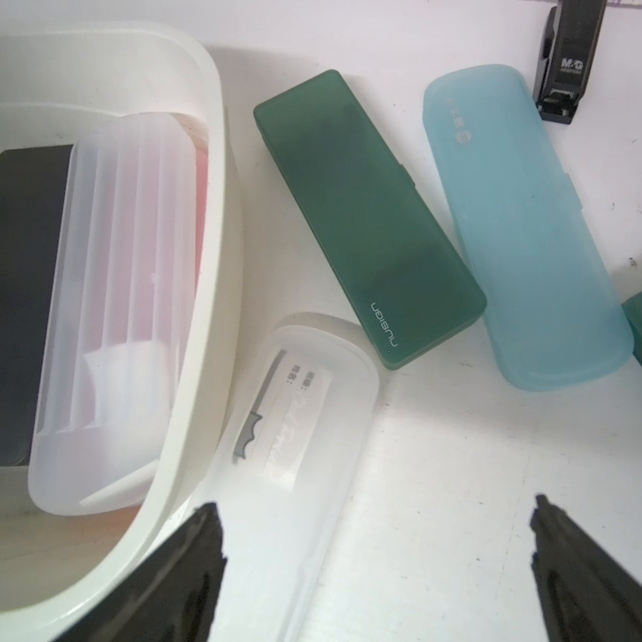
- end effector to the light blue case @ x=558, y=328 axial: 12.1 centimeters.
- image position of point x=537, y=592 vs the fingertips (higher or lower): Lower.
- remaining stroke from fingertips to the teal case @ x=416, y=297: 13.0 centimeters.
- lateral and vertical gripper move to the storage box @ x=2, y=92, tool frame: Left: 24.7 centimeters; up: 10.7 centimeters.
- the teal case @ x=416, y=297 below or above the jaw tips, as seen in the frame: Above.
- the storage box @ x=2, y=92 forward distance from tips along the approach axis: 21.3 centimeters.
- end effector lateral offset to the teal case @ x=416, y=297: Right: 2.6 centimeters.
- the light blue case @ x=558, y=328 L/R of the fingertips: Right.
